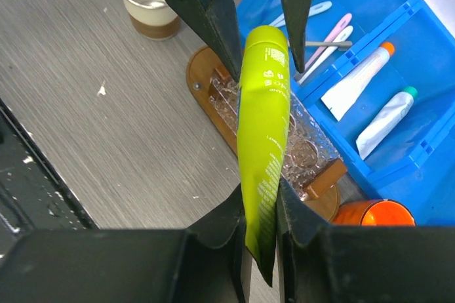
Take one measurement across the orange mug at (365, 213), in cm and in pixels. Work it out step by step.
Physical size: about 9.5 cm
Opposite edges: (337, 213), (410, 213)
Size in the image = 410 - 337 = 73 px
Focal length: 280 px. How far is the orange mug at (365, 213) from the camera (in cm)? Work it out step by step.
Depth = focal length * physical size / size in the image = 280 * 9.5 / 73 = 36.4 cm
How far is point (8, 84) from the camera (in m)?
0.351
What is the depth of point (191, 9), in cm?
18.1
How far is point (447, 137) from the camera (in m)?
0.527
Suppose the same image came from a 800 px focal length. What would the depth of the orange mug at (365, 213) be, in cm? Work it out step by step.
Depth = focal length * physical size / size in the image = 800 * 9.5 / 73 = 104.1 cm
